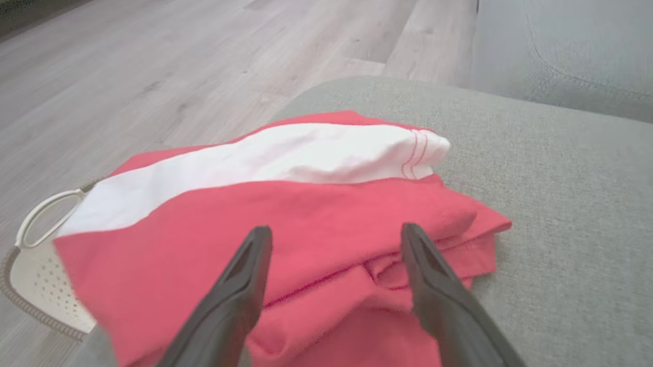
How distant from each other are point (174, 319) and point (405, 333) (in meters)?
0.09

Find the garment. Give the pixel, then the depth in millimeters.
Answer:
(307, 218), 140 millimeters

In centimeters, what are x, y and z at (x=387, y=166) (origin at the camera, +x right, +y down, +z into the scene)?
(3.0, -0.8, 16.0)

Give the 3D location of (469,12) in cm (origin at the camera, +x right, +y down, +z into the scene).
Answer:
(65.1, -78.0, 150.5)

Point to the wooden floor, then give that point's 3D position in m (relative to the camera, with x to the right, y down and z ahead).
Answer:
[106, 84], at (-0.707, -0.318, 1.069)

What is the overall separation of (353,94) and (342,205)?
0.674 ft

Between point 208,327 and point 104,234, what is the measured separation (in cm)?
12.9

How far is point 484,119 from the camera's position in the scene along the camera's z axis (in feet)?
0.90

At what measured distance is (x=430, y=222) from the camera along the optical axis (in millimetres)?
140

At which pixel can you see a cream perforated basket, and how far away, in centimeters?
(39, 266), 46.7 centimeters

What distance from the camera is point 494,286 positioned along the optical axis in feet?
0.53

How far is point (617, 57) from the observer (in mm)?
408

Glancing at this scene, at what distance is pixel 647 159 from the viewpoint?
0.23 metres

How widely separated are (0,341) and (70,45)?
1.21 metres

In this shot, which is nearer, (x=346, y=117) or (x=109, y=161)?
(x=346, y=117)

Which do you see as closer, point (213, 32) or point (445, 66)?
point (445, 66)

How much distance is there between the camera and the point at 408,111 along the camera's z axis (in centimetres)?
29.0

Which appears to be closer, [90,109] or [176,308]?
[176,308]

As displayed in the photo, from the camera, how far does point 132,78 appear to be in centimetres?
109.2

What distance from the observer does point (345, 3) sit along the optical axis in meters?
1.57
